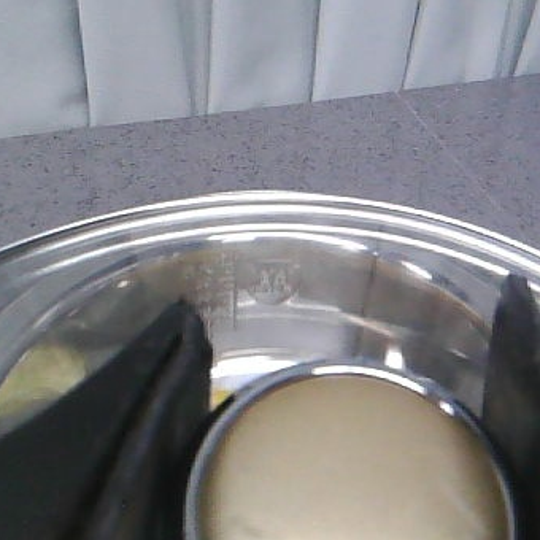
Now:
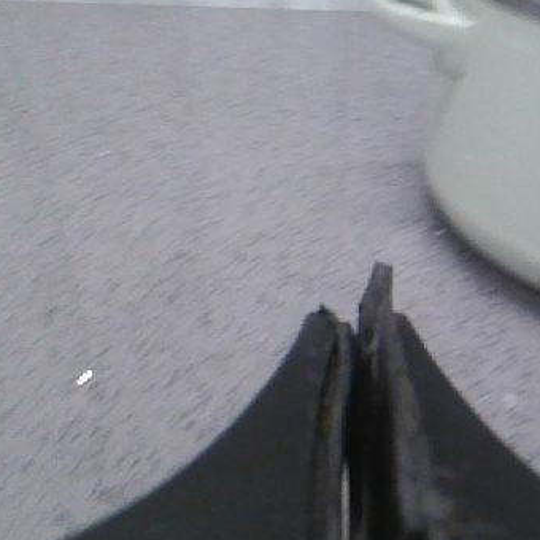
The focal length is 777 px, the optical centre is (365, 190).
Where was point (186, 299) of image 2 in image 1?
out of view
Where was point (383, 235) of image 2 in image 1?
out of view
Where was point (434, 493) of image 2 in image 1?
on the gripper
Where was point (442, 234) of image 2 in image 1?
out of view
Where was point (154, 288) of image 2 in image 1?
out of view
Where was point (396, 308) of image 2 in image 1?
out of view
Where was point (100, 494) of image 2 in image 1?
out of view
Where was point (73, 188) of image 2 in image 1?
out of view
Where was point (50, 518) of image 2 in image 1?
out of view
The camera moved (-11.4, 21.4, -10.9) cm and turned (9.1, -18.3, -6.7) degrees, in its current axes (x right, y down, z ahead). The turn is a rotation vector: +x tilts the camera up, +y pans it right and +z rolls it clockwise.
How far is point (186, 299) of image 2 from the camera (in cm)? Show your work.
Same point in image 1: out of view, so can't triangulate
Depth: about 34.7 cm
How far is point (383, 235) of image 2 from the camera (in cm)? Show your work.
Same point in image 1: out of view, so can't triangulate
Depth: about 40.1 cm
